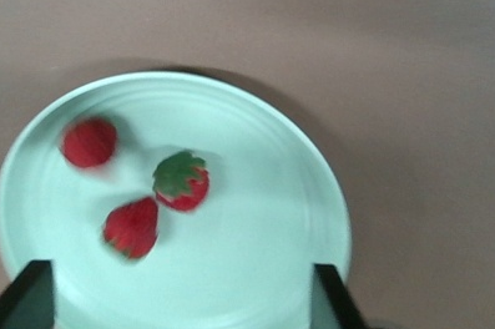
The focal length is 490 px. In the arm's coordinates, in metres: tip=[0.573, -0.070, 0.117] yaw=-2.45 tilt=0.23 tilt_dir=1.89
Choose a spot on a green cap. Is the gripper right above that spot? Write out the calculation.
Green cap: at (182, 181)
Going straight down, the gripper lands at: (211, 163)
Error right in the picture ≈ -0.014 m
Error up in the picture ≈ -0.001 m
Picture right, in the arm's axes = (cos(yaw), sin(yaw)) = (cos(-2.45), sin(-2.45)) = (-0.770, -0.638)
Picture up, in the arm's axes = (-sin(yaw), cos(yaw)) = (0.638, -0.770)
Move = error right × picture right + error up × picture up = -0.014 × (-0.770, -0.638) + (-0.001) × (0.638, -0.770) = (0.010, 0.010) m
Goal = tip + move = (0.573, -0.070) + (0.010, 0.010) = (0.583, -0.060) m
Distance to move = √(0.010² + 0.010²) = 0.014 m
Lined up (within 0.02 m)? 0.014 < 0.02, so yes
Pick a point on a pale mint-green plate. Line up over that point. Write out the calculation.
Pale mint-green plate: at (266, 135)
Going straight down, the gripper lands at: (211, 163)
Error right in the picture ≈ 0.030 m
Error up in the picture ≈ 0.018 m
Picture right, in the arm's axes = (cos(yaw), sin(yaw)) = (cos(-2.45), sin(-2.45)) = (-0.770, -0.638)
Picture up, in the arm's axes = (-sin(yaw), cos(yaw)) = (0.638, -0.770)
Move = error right × picture right + error up × picture up = 0.030 × (-0.770, -0.638) + 0.018 × (0.638, -0.770) = (-0.012, -0.033) m
Goal = tip + move = (0.573, -0.070) + (-0.012, -0.033) = (0.561, -0.103) m
Distance to move = √((-0.012)² + (-0.033)²) = 0.035 m
Lined up before moving (within 0.02 m)? 0.035 ≥ 0.02, so no
